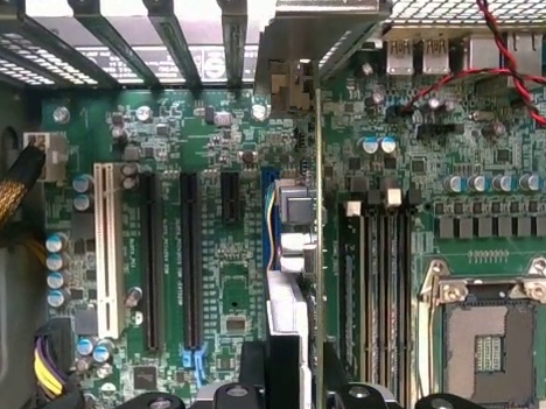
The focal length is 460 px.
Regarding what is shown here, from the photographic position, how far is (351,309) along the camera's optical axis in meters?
0.24

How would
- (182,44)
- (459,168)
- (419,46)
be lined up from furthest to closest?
(459,168), (419,46), (182,44)

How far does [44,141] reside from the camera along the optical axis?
0.20m

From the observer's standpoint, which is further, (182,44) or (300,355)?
(182,44)

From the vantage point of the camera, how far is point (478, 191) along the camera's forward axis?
0.25 metres

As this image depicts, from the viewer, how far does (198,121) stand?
233 millimetres

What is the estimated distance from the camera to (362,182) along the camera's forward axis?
239 mm

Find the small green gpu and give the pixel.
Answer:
[287,302]

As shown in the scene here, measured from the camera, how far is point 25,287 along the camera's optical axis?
8.63 inches

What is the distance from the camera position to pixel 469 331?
0.818ft

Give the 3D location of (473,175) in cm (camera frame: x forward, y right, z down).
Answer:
(24.6, 10.6, -1.6)

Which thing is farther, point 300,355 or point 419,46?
point 419,46

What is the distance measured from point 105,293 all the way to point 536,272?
22.5cm

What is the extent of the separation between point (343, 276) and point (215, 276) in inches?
2.63

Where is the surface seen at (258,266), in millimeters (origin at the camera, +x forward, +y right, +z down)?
(241, -8, 32)

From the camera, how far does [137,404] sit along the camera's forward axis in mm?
94

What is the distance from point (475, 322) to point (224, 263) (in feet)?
0.45

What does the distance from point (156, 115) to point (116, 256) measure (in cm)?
7.4
